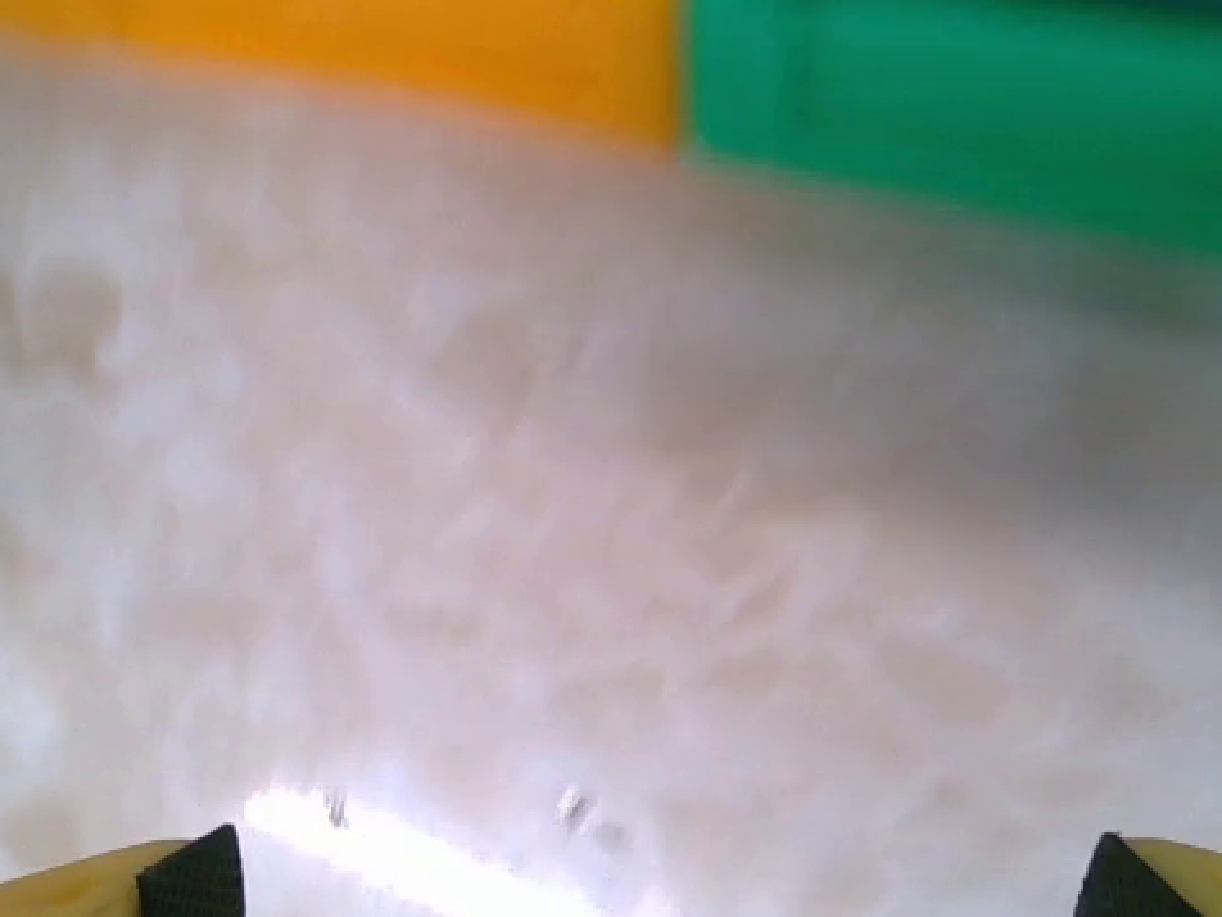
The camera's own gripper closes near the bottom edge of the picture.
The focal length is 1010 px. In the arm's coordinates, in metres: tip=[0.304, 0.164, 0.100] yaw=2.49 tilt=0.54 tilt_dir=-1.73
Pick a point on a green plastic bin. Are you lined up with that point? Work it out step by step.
Green plastic bin: at (869, 37)
Going straight down, the gripper lands at: (793, 713)
Gap right in the image ~ 0.018 m
Gap up in the image ~ 0.099 m
Image right, in the arm's axes = (cos(yaw), sin(yaw)) = (cos(2.49), sin(2.49)) = (-0.795, 0.606)
Image up, in the arm's axes = (-sin(yaw), cos(yaw)) = (-0.606, -0.795)
Move = gap right * image right + gap up * image up = 0.018 * (-0.795, 0.606) + 0.099 * (-0.606, -0.795) = (-0.074, -0.068) m
New position = tip + move = (0.304, 0.164) + (-0.074, -0.068) = (0.230, 0.096) m
Distance to move = sqrt((-0.074)**2 + (-0.068)**2) = 0.100 m
Lined up (within 0.02 m)? 0.100 >= 0.02, so no
